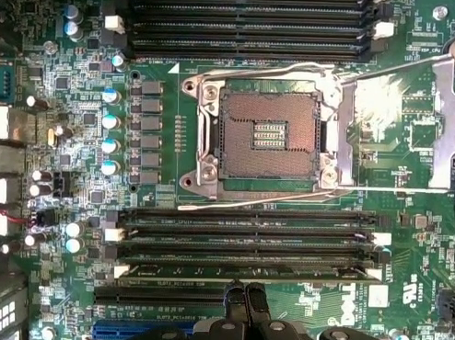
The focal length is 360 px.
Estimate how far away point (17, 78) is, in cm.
21.2
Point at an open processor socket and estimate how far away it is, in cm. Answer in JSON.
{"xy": [270, 138], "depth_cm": 21.1}
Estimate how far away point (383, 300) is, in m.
0.22
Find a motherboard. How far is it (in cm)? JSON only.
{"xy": [440, 263], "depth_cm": 21.6}
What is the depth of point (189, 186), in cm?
21.2
